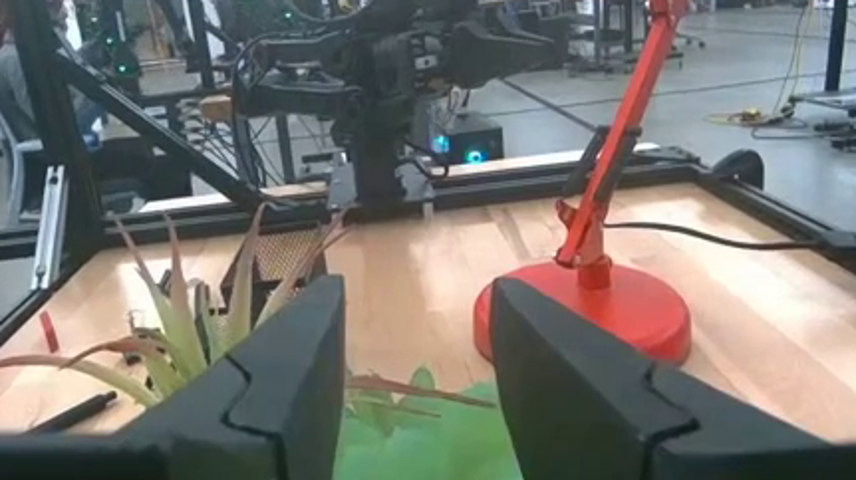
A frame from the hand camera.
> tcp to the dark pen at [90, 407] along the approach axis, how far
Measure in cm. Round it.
27 centimeters
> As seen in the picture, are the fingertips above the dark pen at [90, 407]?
Yes
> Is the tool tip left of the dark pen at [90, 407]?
No
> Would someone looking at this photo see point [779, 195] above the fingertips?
Yes
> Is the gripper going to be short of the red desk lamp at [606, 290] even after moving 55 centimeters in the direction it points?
No
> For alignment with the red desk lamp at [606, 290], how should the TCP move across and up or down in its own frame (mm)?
Right 166 millimeters, down 165 millimeters
